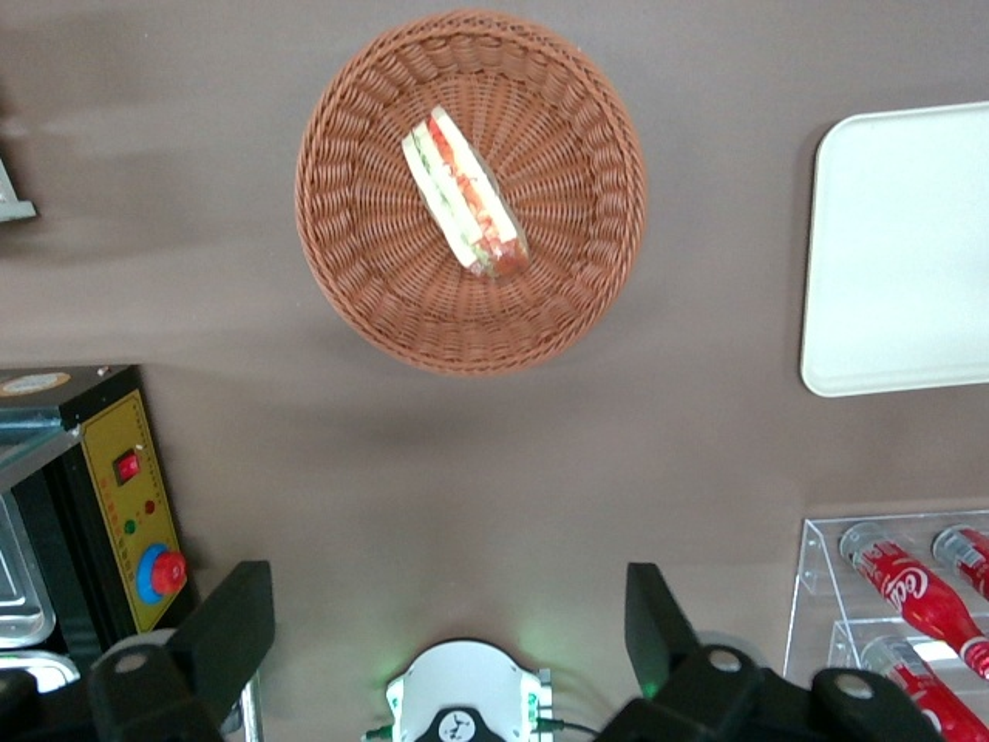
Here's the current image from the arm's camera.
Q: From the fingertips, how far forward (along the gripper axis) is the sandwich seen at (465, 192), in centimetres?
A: approx. 32.3 centimetres
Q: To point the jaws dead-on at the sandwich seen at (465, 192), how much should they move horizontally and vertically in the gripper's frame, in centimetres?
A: 1.1 centimetres left and 14.4 centimetres up
